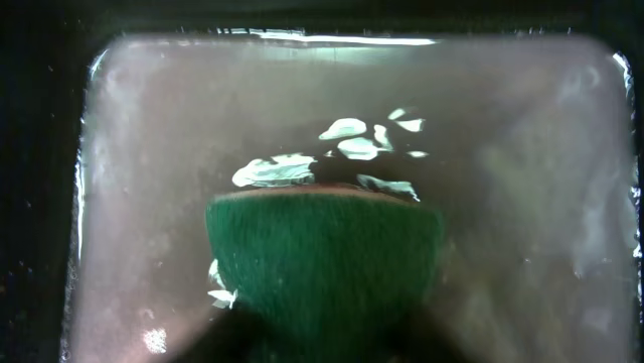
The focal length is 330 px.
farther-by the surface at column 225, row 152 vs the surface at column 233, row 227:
0.9 inches.
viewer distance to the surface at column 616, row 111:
3.8 inches.
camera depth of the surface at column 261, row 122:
4.1 inches.
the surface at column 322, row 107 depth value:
4.0 inches.
